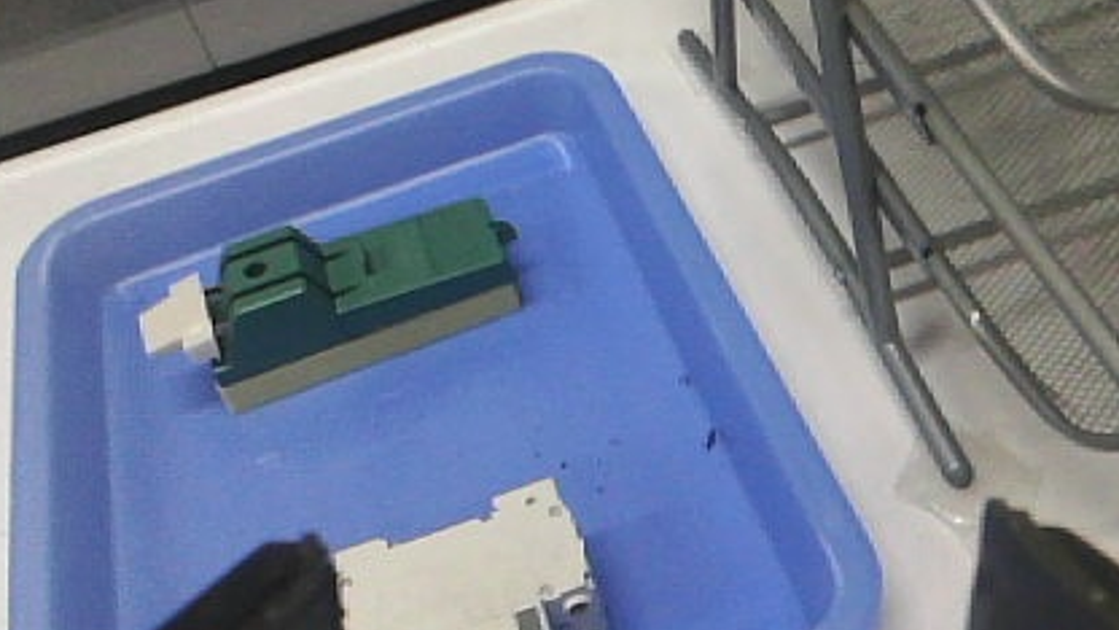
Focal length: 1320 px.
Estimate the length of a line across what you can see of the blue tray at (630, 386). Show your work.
Real size ~ 26.2 cm
Edge pixels: (11, 620), (769, 367)
Size in pixels = sqrt((769 - 11)**2 + (620 - 367)**2) = 799 px
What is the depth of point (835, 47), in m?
0.404
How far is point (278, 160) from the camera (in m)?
0.577
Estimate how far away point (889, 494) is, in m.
0.447
